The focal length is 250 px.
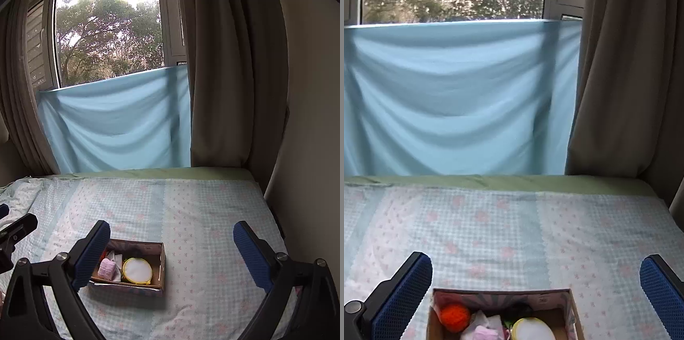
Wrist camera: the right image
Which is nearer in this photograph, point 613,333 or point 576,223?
point 613,333

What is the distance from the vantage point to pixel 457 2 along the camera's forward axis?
850 millimetres

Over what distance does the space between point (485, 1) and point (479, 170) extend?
0.812 m

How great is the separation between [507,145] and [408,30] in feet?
2.354

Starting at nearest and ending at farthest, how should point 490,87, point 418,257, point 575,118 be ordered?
point 418,257, point 575,118, point 490,87

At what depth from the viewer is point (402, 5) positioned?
82.9cm

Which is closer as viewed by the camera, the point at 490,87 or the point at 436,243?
the point at 436,243

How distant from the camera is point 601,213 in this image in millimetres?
837

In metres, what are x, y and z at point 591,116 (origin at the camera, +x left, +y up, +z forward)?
(-0.290, 0.204, 0.895)

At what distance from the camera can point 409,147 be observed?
116.9 cm

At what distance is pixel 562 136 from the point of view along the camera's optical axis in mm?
1163

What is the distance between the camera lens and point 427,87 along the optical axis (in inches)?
40.01

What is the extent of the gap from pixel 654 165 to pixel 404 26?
1.260 m

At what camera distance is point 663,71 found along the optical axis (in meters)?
0.762

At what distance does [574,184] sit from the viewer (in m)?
0.981

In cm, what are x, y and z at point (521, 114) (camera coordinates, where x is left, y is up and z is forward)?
(-3.3, 25.1, 111.3)

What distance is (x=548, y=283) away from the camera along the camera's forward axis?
61.5cm

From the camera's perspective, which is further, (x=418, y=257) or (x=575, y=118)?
(x=575, y=118)

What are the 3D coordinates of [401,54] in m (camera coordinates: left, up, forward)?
(0.502, 0.507, 0.925)

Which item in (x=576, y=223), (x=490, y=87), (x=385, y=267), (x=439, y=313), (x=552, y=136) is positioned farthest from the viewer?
(x=552, y=136)

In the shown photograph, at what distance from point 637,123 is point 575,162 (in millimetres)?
315

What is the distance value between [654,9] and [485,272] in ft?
3.270

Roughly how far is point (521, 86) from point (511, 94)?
5.3 cm
